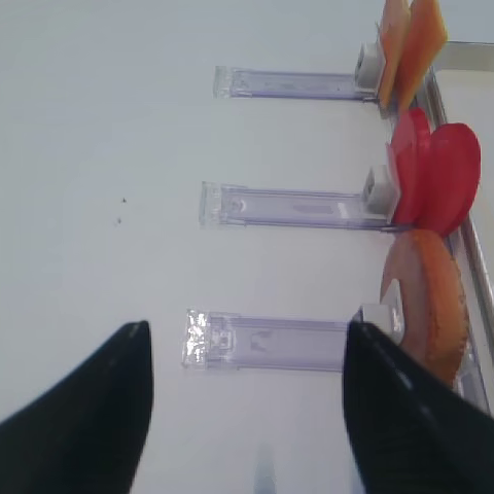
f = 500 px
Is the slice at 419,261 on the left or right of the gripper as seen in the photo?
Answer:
right
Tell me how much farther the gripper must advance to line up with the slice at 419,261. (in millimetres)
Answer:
132
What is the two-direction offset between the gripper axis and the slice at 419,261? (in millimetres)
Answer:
90 to the right, then 43 down
